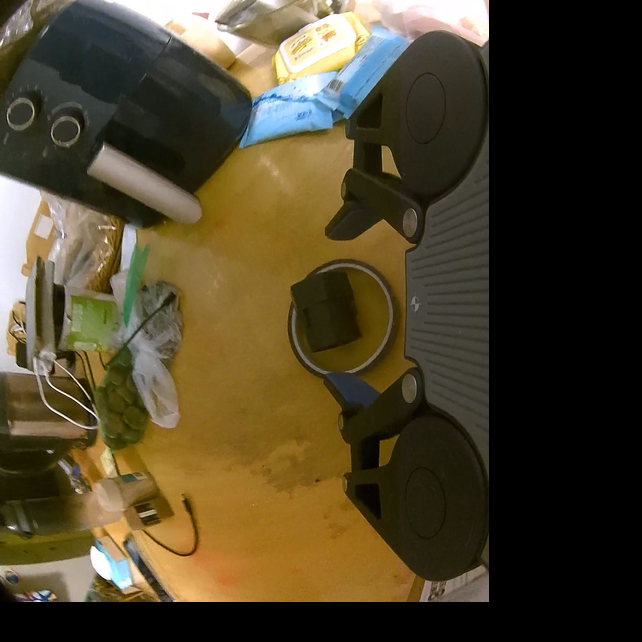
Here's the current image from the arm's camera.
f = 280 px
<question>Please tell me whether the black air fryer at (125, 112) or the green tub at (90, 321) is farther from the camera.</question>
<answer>green tub</answer>
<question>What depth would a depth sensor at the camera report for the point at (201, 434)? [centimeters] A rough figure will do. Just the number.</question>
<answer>27</answer>
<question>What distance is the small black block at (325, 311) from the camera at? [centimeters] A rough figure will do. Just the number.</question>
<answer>18</answer>
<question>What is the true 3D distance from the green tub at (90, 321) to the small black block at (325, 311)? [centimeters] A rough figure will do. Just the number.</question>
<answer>34</answer>
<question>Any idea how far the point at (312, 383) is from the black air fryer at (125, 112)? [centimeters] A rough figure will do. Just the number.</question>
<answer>30</answer>
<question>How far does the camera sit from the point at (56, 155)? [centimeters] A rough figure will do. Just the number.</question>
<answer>20</answer>
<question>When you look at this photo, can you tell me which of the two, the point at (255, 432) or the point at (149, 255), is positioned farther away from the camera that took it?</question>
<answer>point at (149, 255)</answer>
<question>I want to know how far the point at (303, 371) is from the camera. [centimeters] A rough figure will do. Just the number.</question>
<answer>22</answer>
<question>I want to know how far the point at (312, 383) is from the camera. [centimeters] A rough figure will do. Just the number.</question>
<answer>21</answer>
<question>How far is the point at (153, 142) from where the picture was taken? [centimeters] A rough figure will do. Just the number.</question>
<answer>25</answer>
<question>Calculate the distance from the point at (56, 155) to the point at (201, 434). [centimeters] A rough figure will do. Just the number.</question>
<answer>33</answer>
